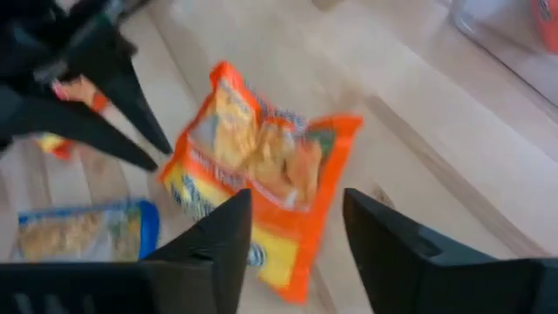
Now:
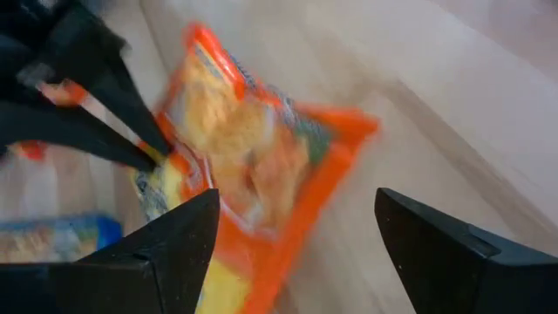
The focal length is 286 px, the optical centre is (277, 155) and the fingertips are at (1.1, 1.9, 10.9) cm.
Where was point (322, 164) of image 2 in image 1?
[331, 154]
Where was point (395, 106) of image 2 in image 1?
[371, 111]
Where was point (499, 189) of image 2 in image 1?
[445, 170]
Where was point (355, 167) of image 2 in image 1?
[351, 154]
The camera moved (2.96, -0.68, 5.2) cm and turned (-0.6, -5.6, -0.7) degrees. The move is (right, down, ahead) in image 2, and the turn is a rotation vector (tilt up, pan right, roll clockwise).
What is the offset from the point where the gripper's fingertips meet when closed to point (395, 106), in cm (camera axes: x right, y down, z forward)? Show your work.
Match in image 1: (371, 111)
Lens distortion: small
With the camera's turn undone = (371, 111) rotated by (0.6, 5.6, 0.7) degrees = (404, 108)
Parallax in x = 404 - 395 = 9 px, too small to triangulate
Depth ≈ 14.8 cm
Right of the camera = (x - centre x) · depth / focal length = (395 - 277) · 14.8 / 286 = 6.1 cm
Down from the camera = (y - centre y) · depth / focal length = (106 - 155) · 14.8 / 286 = -2.5 cm
From the fingertips = (right, down, depth) - fingertips = (6.1, -2.5, 14.8) - (1.1, 1.9, 10.9) = (5.0, -4.4, 3.9) cm
Between the fingers? no
